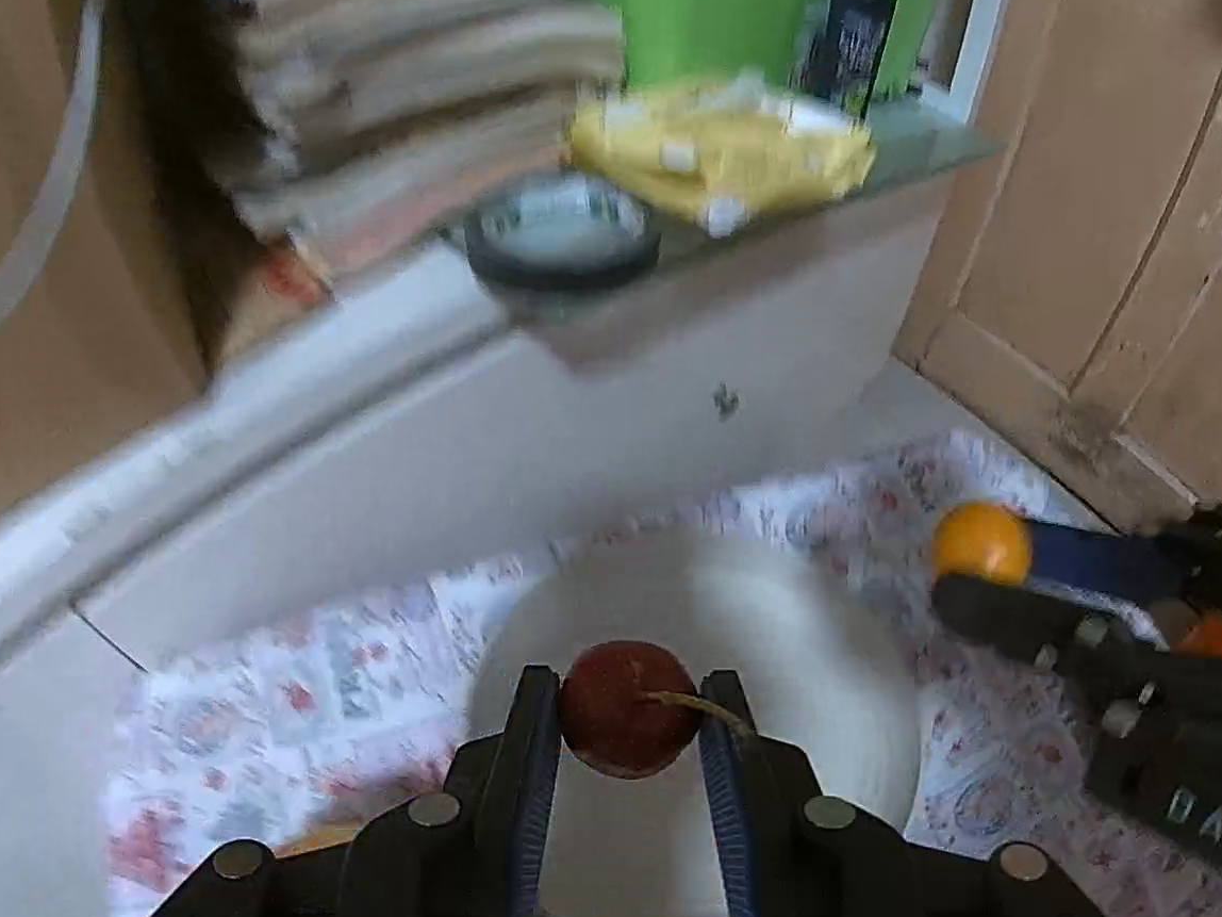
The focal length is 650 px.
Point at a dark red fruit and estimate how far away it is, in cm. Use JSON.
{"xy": [627, 737], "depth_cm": 11.0}
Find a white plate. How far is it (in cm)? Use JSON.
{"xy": [627, 867], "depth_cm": 23.8}
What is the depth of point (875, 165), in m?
0.40
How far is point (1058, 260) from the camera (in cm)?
69.1
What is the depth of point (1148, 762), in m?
0.08
